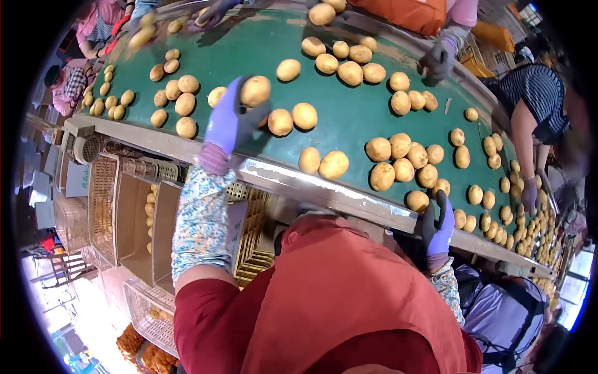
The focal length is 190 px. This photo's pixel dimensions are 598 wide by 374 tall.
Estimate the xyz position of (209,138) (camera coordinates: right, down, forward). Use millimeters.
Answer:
(-152, -87, 256)

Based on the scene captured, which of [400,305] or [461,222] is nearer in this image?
[400,305]

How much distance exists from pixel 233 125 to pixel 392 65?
1.522 ft

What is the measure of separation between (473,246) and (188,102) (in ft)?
2.846

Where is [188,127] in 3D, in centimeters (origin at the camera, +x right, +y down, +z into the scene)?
(-26.8, -15.1, 34.8)

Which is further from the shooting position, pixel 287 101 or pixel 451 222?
pixel 287 101

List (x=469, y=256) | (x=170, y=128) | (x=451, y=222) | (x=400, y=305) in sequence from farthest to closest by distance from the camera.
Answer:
(x=469, y=256)
(x=170, y=128)
(x=451, y=222)
(x=400, y=305)

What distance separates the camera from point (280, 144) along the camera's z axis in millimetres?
409

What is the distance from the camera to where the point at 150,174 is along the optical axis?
2.285 feet

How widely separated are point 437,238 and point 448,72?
444 millimetres

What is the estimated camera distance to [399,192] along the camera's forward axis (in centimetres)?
43.3

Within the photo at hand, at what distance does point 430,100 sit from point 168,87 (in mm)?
682

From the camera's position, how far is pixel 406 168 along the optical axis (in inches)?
14.59

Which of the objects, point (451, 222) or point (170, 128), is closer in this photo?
point (451, 222)

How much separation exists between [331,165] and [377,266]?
21.1cm

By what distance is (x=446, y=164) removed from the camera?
42.8 centimetres

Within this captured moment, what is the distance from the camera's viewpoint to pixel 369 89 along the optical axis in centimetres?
41.1

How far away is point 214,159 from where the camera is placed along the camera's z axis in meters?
0.244

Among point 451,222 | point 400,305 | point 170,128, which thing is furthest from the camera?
point 170,128

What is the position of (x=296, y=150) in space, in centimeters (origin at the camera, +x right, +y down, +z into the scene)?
(-2.7, -9.8, 41.4)

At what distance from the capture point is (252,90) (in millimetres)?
249

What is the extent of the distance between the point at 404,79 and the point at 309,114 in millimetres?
274

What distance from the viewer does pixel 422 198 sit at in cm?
38.7
